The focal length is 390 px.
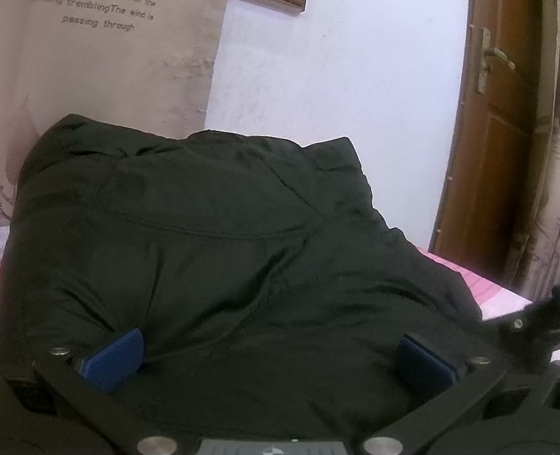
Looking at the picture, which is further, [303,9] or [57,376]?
[303,9]

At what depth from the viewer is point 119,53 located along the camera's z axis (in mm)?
369

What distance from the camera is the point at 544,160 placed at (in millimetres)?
1002

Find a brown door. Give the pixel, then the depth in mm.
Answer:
(499, 132), 943 mm

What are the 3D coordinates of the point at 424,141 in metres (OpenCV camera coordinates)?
(0.311, -0.187, 0.774)

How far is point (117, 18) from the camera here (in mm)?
347

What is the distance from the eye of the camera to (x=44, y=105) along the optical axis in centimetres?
34.5

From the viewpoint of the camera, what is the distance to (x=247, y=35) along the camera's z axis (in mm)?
490

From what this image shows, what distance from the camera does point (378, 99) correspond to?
2.181 ft

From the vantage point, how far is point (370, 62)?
628 millimetres

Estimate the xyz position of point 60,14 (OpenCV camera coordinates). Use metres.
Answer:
(-0.227, -0.227, 0.309)

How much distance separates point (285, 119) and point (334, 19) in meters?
0.195

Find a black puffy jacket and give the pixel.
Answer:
(225, 271)

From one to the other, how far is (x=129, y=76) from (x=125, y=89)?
15 mm

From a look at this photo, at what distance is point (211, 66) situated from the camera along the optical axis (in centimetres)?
46.2

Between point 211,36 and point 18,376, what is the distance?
0.464m

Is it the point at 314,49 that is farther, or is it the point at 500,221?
the point at 500,221

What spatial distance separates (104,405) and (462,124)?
94.7 centimetres
